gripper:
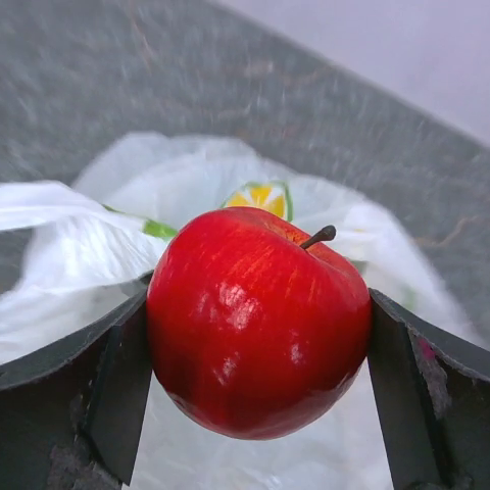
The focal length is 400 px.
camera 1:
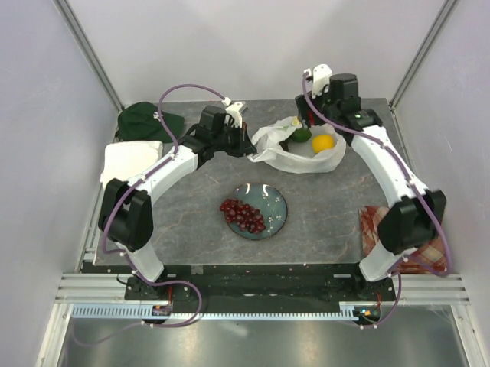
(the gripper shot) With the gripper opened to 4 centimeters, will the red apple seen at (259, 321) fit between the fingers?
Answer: no
